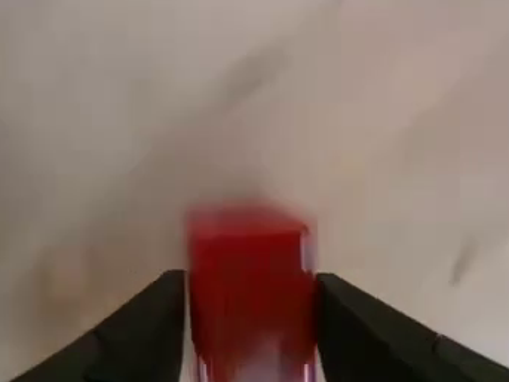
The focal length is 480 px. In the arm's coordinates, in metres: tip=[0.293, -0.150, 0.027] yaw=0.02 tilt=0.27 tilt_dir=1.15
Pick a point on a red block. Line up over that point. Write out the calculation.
Red block: at (250, 314)
Where the gripper would land: (247, 292)
Gap right in the image ≈ -0.002 m
Gap up in the image ≈ -0.002 m
Image right, in the arm's axes = (cos(yaw), sin(yaw)) = (cos(0.02), sin(0.02)) = (1.000, 0.020)
Image up, in the arm's axes = (-sin(yaw), cos(yaw)) = (-0.020, 1.000)
Move = gap right × image right + gap up × image up = -0.002 × (1.000, 0.020) + (-0.002) × (-0.020, 1.000) = (-0.002, -0.002) m
Target = tip + move = (0.293, -0.150) + (-0.002, -0.002) = (0.291, -0.152) m
Distance to move = √((-0.002)² + (-0.002)²) = 0.003 m
Lined up before the move (within 0.02 m)? 0.003 < 0.02, so yes
